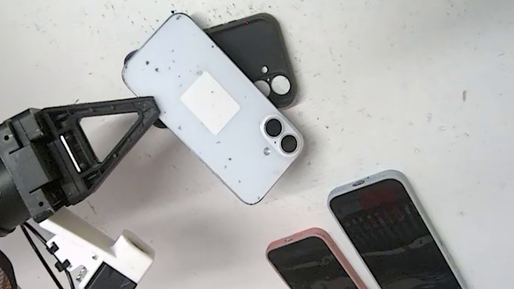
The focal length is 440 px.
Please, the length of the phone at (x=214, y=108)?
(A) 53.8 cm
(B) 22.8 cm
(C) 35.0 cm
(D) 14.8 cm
D
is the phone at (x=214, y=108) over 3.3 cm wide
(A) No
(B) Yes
B
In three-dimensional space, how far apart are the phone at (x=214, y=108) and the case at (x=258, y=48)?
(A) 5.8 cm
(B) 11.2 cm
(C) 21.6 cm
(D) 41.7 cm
A
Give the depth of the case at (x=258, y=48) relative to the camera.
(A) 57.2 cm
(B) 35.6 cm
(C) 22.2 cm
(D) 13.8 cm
B
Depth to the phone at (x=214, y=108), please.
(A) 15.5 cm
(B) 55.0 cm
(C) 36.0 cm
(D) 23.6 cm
C
